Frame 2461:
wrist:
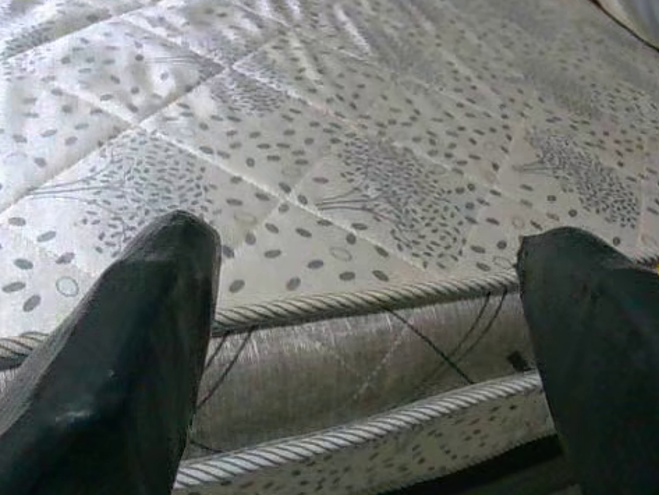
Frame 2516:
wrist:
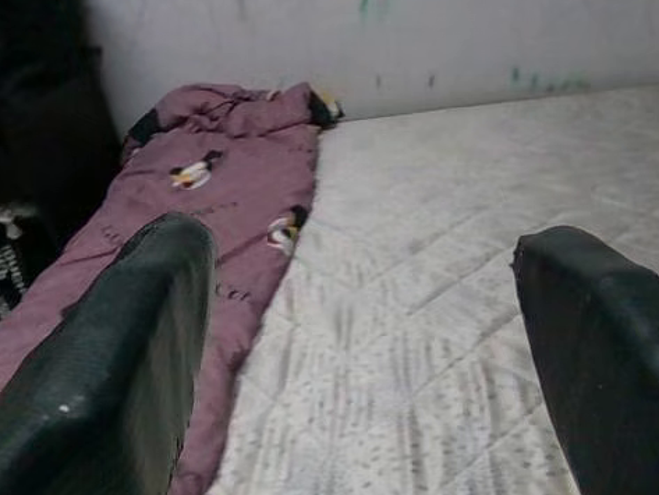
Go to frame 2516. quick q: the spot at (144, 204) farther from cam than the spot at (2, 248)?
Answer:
nope
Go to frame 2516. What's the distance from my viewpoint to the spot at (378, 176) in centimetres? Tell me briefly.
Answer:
Looks like 106.2 cm.
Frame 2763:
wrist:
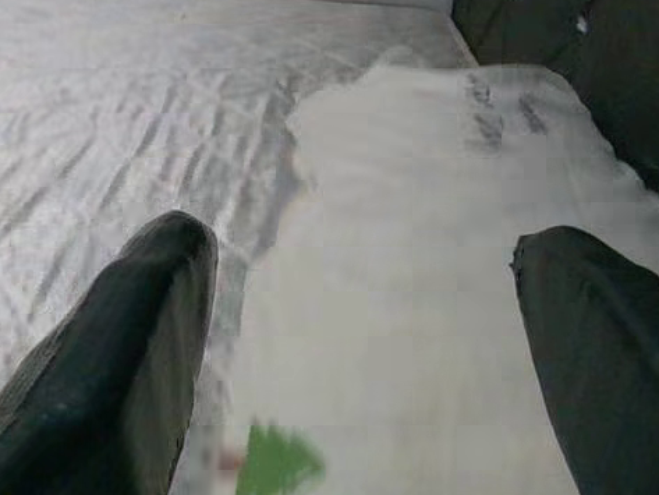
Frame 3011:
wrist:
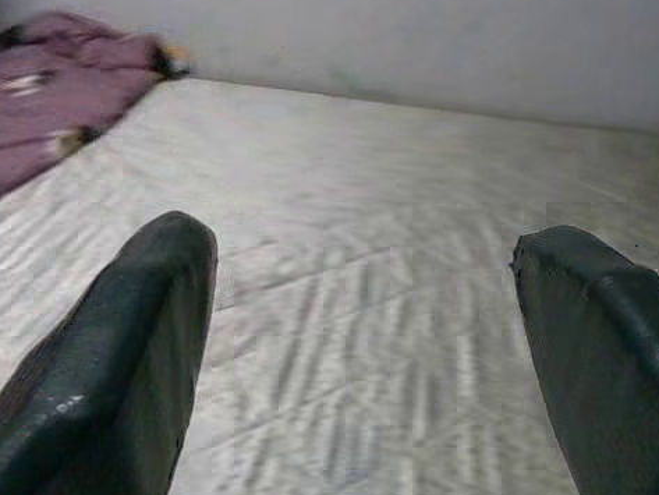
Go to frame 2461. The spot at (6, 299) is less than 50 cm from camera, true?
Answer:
yep
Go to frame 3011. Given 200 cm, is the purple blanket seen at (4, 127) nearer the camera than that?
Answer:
yep
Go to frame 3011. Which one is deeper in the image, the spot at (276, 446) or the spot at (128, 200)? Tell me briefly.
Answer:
The spot at (128, 200), I'd say.
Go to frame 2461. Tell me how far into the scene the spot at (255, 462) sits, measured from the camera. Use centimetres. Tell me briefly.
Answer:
The depth is 28.3 cm.
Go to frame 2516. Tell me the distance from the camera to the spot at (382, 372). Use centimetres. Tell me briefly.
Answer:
That's 63.1 cm.
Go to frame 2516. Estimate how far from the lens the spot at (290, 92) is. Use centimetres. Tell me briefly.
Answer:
About 125.9 cm.
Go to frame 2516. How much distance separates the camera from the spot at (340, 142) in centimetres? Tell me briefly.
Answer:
Somewhere near 123.3 cm.
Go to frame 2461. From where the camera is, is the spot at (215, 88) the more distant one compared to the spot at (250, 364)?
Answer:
yep
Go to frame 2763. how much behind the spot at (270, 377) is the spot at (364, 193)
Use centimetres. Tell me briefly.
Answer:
I'd say 8.5 cm.
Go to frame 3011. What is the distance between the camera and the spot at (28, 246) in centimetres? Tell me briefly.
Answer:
The depth is 81.0 cm.
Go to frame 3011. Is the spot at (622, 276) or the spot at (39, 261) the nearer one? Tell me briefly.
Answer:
That's the spot at (622, 276).
